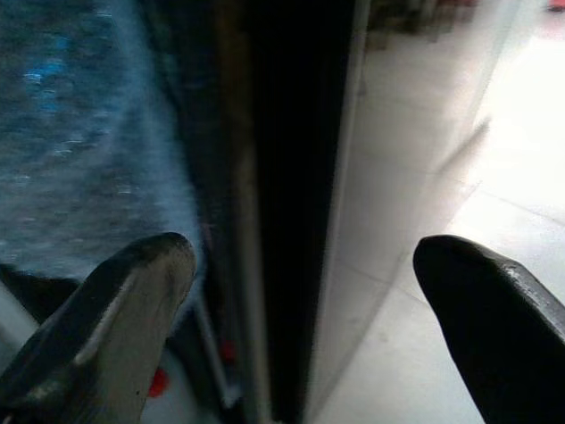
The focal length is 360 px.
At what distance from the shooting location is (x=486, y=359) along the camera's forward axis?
75 millimetres

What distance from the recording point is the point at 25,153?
0.15 m

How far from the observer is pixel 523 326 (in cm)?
6.5

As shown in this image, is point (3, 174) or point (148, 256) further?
point (3, 174)

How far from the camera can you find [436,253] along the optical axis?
94mm

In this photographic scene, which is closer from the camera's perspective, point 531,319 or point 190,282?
point 531,319

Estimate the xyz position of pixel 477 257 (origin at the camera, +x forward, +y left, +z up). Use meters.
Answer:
(0.080, -0.044, -0.010)

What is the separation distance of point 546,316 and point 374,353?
0.81 m

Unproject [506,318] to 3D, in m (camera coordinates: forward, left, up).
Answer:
(0.069, -0.043, -0.021)

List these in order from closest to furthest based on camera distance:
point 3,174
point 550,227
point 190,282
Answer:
point 190,282 → point 3,174 → point 550,227

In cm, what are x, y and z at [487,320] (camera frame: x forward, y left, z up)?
(7.5, -4.3, -2.3)

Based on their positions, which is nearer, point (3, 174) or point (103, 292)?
point (103, 292)

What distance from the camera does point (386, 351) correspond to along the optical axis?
79.9 centimetres

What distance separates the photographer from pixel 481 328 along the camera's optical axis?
77 mm

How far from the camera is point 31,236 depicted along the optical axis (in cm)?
16.8

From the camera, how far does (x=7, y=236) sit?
6.38 inches

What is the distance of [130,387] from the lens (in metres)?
0.07

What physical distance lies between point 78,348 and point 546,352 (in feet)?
0.25

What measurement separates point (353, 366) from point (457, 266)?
30.70 inches

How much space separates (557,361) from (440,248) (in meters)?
0.04

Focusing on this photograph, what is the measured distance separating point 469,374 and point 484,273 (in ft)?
0.08

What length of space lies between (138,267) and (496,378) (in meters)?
0.08

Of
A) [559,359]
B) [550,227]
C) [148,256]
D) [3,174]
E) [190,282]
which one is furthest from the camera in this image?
[550,227]
